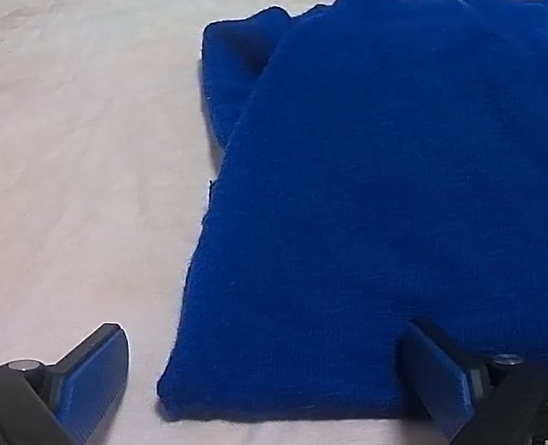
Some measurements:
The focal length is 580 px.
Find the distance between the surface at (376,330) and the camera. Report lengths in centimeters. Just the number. 15.1
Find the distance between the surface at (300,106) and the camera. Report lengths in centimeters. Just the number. 21.8
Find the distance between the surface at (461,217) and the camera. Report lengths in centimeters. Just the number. 17.2
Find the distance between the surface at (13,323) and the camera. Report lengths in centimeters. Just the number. 18.1
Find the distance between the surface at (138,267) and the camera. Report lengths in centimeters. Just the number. 19.5
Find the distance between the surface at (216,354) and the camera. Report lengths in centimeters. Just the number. 15.1
